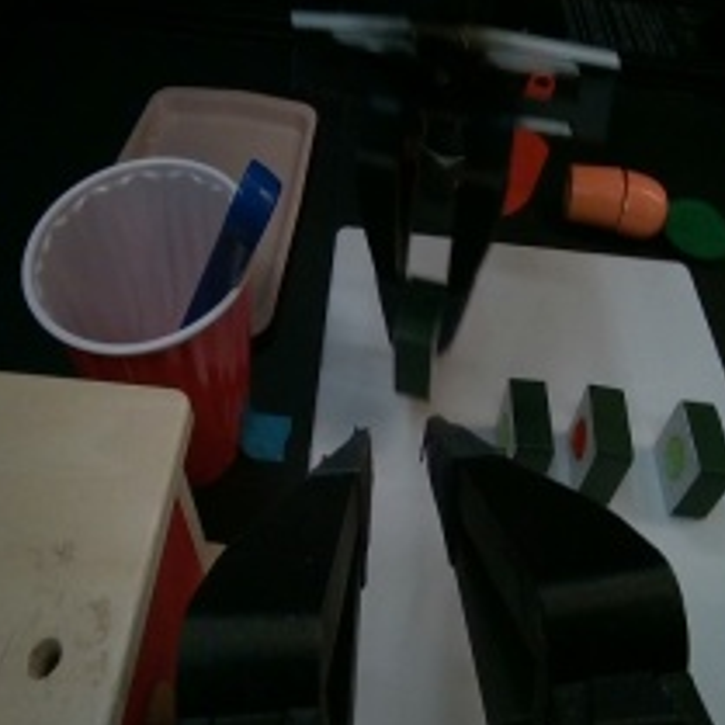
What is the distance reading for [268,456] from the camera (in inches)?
12.69

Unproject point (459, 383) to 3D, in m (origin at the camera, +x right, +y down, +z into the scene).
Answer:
(0.064, 0.010, 0.348)

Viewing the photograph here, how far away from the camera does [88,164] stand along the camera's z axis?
0.469m

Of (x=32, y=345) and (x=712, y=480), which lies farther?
(x=32, y=345)

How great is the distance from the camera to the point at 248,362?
0.288 metres

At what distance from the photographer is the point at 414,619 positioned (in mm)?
272

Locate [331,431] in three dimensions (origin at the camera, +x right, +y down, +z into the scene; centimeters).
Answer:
(-1.9, 3.2, 33.0)

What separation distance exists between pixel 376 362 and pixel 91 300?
0.168 metres

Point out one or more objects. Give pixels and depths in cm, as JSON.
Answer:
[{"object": "red cup", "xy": [140, 279], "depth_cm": 30.3}, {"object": "blue knife", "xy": [251, 227], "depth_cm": 19.3}]

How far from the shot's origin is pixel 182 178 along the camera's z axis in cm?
28.1

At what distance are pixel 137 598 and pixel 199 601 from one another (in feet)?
0.369

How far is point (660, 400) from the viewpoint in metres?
0.341

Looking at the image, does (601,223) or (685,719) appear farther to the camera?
(601,223)

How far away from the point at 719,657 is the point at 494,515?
0.250 m

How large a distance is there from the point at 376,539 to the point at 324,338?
0.117m

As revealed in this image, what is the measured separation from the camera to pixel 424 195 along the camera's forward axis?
449mm

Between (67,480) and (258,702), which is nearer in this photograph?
(258,702)

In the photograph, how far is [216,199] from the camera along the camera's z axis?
0.917 feet
